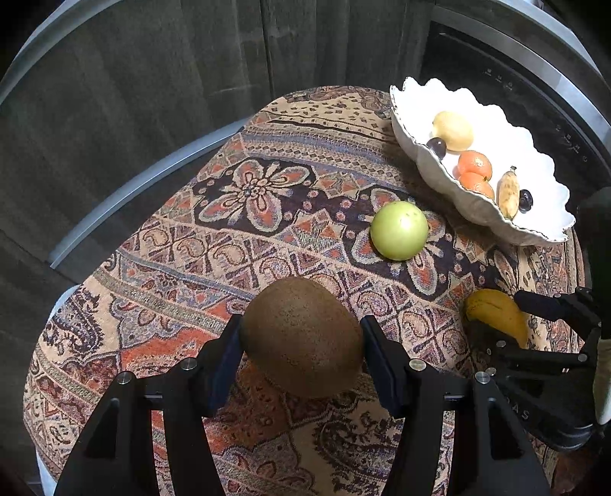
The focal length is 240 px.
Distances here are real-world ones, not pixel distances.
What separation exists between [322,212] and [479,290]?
156mm

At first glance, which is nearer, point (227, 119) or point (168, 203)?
point (168, 203)

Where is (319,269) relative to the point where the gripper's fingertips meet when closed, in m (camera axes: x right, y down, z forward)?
(0.013, -0.027, 0.054)

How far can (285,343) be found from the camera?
0.285 ft

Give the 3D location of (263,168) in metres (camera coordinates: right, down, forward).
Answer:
(-0.042, -0.098, 0.235)

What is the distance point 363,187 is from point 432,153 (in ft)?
0.272

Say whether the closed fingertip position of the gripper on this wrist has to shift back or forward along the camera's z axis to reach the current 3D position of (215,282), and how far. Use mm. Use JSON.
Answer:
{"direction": "forward", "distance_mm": 48}

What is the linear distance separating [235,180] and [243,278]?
0.110m

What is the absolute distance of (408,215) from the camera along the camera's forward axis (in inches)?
6.30

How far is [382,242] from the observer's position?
170 millimetres

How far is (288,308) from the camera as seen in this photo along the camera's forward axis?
0.091 metres

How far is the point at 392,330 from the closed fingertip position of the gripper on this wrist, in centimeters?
7.6

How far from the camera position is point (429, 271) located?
0.597 ft

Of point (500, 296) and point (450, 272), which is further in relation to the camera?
point (450, 272)

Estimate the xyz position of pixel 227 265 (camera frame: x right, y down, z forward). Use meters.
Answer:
(-0.061, 0.005, 0.185)

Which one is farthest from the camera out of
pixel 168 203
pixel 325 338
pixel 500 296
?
pixel 168 203

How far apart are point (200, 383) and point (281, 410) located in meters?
0.097

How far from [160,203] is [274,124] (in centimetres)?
28.4

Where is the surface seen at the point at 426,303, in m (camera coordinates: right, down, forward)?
(0.101, 0.036, 0.169)

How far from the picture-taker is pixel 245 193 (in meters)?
0.219

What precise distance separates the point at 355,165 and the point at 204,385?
9.38 inches

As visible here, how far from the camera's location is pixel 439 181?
0.172 m

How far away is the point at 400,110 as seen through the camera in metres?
0.210

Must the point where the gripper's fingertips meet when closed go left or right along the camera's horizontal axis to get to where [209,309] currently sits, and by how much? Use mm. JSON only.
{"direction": "left", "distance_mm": 72}

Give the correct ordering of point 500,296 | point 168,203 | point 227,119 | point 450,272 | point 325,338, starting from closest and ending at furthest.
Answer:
point 325,338 < point 500,296 < point 450,272 < point 168,203 < point 227,119

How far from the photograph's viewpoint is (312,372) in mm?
85

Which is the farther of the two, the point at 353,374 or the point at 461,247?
the point at 461,247
